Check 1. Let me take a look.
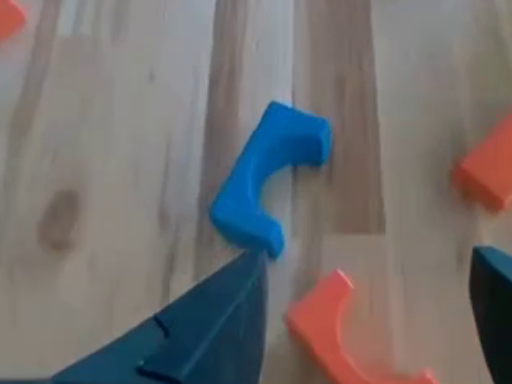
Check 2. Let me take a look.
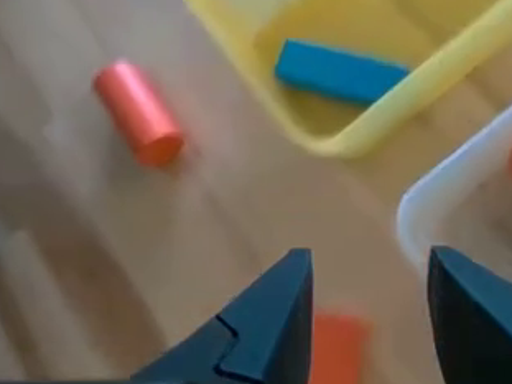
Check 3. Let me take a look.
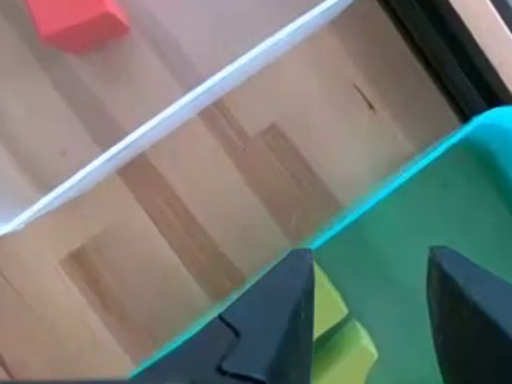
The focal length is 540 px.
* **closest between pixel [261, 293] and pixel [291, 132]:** Pixel [261, 293].
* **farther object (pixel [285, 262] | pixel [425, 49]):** Pixel [425, 49].
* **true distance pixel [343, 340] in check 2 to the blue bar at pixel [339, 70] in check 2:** 14.5 centimetres.
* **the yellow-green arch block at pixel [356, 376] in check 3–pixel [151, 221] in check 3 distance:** 11.1 centimetres.
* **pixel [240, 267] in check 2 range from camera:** 30.8 centimetres.
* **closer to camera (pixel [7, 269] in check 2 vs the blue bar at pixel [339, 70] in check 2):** The blue bar at pixel [339, 70] in check 2.
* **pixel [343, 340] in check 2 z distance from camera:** 26.5 centimetres.
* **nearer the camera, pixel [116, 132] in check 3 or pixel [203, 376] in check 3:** Pixel [203, 376] in check 3.
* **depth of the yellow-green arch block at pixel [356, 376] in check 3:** 21.6 centimetres.
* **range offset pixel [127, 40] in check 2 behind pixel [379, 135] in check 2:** 8.8 centimetres.
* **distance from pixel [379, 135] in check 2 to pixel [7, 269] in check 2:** 25.0 centimetres.
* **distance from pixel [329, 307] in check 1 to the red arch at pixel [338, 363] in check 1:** 2.1 centimetres.
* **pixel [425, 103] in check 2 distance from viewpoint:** 28.1 centimetres.
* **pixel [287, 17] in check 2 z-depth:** 33.0 centimetres.
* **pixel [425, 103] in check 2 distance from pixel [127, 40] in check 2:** 20.6 centimetres.
